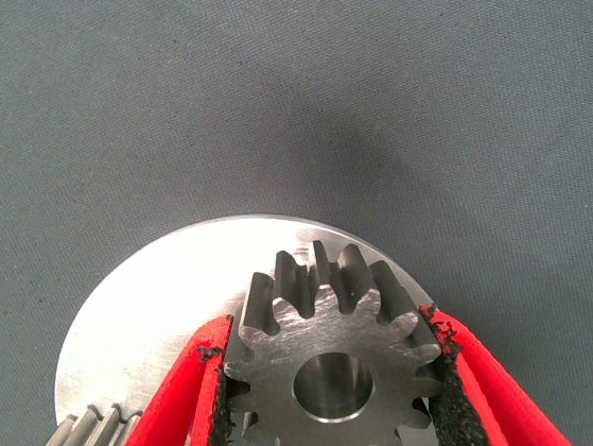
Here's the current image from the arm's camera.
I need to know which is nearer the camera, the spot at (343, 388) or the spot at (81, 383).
The spot at (343, 388)
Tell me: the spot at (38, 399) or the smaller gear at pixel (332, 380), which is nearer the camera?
The smaller gear at pixel (332, 380)
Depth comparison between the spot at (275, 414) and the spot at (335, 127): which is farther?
The spot at (335, 127)
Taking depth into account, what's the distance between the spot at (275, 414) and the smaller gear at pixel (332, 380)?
13 mm
